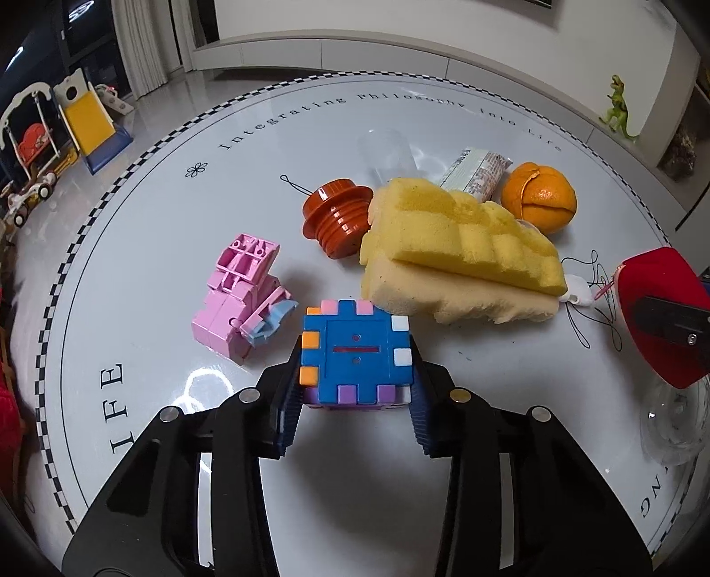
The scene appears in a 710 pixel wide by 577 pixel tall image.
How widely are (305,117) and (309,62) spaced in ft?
4.230

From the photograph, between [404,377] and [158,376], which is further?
[158,376]

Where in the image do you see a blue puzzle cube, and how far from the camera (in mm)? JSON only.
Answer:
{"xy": [357, 351], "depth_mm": 93}

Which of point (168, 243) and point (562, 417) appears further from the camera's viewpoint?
point (168, 243)

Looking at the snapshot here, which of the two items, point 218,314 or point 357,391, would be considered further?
point 218,314

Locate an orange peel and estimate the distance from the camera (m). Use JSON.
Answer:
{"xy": [539, 202], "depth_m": 0.146}

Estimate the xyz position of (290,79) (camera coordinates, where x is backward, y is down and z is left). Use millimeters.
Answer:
(-1427, -1369, 451)

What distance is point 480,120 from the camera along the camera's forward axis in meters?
0.282

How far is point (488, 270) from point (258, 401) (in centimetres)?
9.2

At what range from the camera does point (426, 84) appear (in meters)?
0.341

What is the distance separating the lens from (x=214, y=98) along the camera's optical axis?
1.333 m

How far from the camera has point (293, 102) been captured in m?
0.284

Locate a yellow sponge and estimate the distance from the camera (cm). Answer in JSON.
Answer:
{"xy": [462, 253], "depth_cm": 9.3}

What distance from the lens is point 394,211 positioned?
9.3 centimetres

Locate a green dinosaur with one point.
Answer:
(619, 109)

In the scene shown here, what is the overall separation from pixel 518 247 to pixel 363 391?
84 mm

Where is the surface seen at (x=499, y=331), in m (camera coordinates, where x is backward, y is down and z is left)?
(-0.140, 0.027, -0.080)

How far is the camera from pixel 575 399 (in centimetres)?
11.6

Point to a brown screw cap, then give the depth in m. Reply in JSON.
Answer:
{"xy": [340, 215], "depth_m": 0.137}

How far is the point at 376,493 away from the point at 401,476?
1.4cm

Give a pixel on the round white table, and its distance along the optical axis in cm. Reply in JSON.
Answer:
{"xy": [133, 275], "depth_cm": 15.0}

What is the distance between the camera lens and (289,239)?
168mm

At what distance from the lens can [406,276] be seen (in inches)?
3.76
